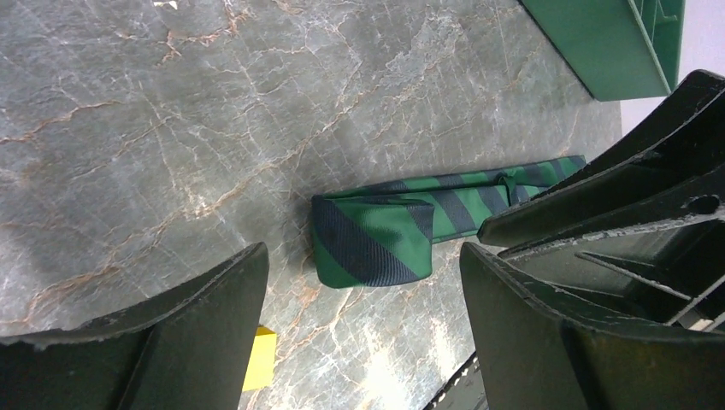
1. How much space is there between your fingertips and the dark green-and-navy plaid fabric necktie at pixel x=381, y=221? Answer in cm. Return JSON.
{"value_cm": 3.1}
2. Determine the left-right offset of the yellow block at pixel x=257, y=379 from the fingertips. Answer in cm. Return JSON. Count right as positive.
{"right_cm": -5.0}
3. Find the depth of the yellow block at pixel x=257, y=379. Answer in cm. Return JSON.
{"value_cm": 17.3}
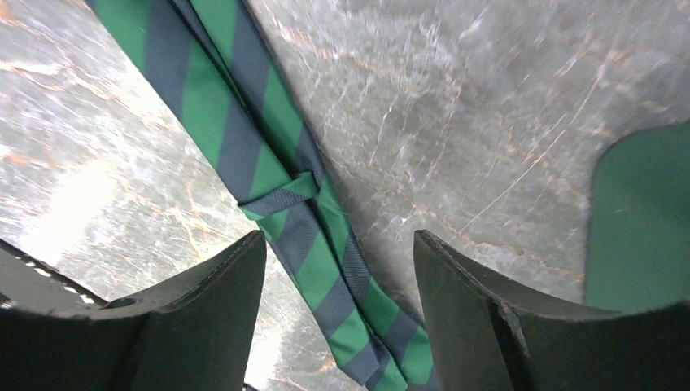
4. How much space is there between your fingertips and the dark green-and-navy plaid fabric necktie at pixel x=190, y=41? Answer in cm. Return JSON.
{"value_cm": 11.8}
